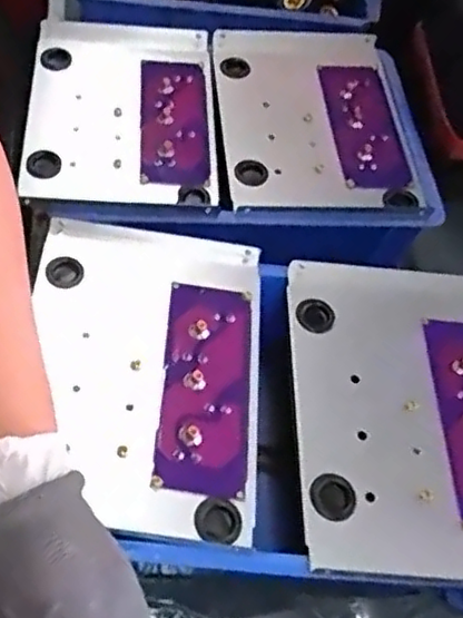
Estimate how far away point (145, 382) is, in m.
0.442
